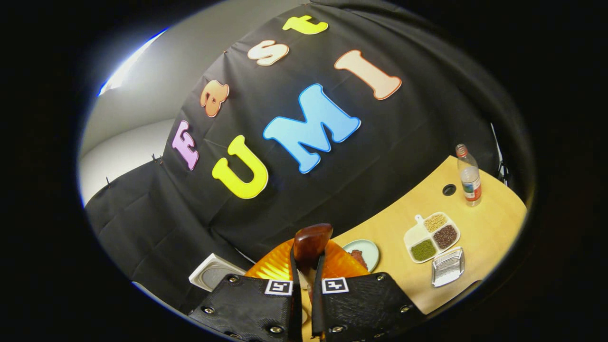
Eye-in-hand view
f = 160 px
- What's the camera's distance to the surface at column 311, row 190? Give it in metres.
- ~0.671 metres
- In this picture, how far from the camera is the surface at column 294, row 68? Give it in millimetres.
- ~523 millimetres
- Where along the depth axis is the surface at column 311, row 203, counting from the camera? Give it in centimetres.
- ~68.9 centimetres
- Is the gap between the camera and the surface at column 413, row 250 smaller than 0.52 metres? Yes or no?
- yes
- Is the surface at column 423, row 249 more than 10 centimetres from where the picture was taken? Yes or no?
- yes
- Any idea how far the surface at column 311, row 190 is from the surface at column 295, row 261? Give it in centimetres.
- ~57.5 centimetres
